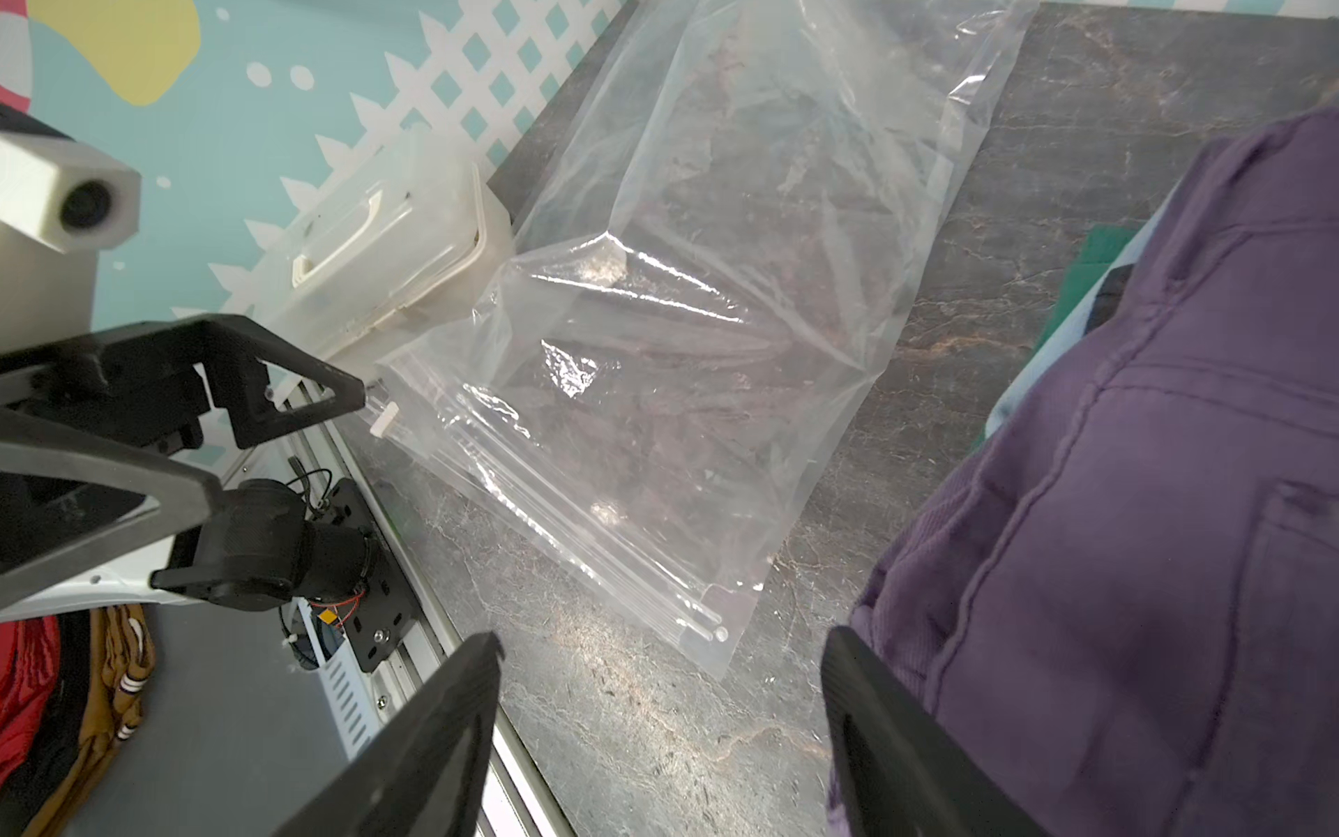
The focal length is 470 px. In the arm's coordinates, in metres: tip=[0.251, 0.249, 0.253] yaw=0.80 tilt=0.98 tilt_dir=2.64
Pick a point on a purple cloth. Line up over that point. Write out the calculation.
Purple cloth: at (1099, 605)
Spot straight below the gripper: (804, 662)
Gap right in the picture ≈ 0.103 m
Gap up in the picture ≈ 0.016 m
Picture right, in the arm's axes = (cos(yaw), sin(yaw)) = (cos(0.80), sin(0.80)) = (0.697, 0.717)
Picture up, in the arm's axes = (-sin(yaw), cos(yaw)) = (-0.717, 0.697)
Move = gap right · picture right + gap up · picture up = 0.103 · (0.697, 0.717) + 0.016 · (-0.717, 0.697) = (0.060, 0.085) m
Goal = tip + move = (0.251, 0.249) + (0.060, 0.085) = (0.311, 0.334) m
Length of the move = √(0.060² + 0.085²) = 0.104 m
Lined up already (within 0.02 m)? 0.104 ≥ 0.02, so no
